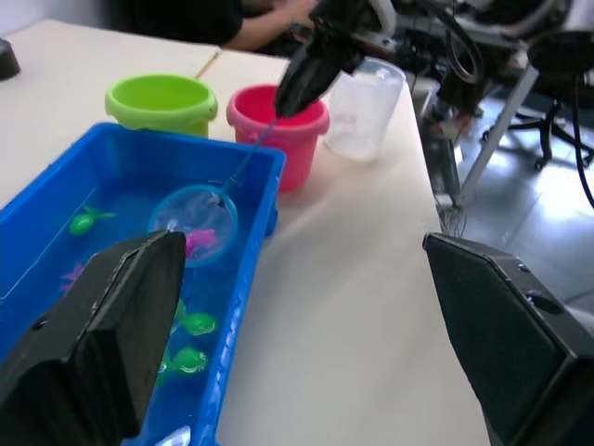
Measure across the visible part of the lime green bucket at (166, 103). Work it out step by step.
Physical size ≈ 10.6 cm
Endpoints: (105, 97), (217, 108)
Apparent size = √((217 − 105)² + (108 − 97)²) = 113 px
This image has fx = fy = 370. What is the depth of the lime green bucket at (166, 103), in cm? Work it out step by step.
Distance = focal length × physical size / apparent size = 370 × 10.6 / 113 = 34.7 cm
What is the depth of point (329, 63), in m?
0.299
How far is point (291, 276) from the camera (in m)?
0.321
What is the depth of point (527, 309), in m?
0.064
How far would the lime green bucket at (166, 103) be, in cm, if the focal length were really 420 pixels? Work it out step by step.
Distance = focal length × physical size / apparent size = 420 × 10.6 / 113 = 39.4 cm
